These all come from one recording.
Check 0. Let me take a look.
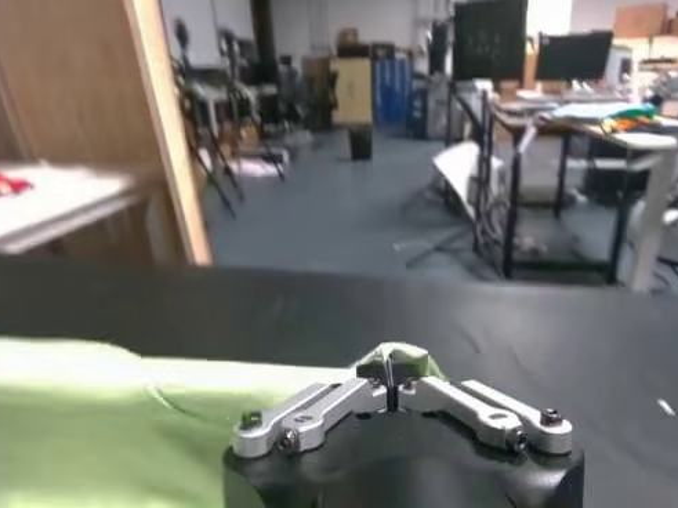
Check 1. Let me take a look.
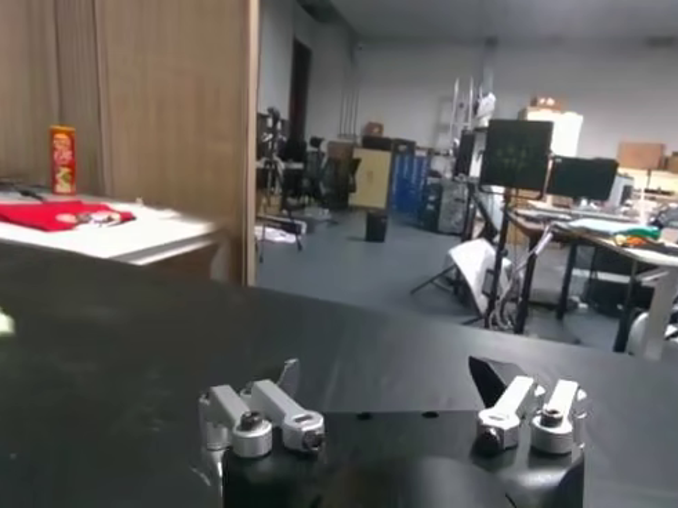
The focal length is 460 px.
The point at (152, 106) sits 5.1 feet from the camera.
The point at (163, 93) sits 5.1 feet from the camera.
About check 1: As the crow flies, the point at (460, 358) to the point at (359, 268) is 12.0 feet.
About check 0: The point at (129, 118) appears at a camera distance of 4.7 feet.
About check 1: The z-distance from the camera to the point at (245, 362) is 1.6 feet.
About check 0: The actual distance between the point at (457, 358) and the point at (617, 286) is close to 6.8 feet.
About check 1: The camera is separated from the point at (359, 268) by 13.7 feet.
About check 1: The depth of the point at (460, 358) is 1.7 feet.
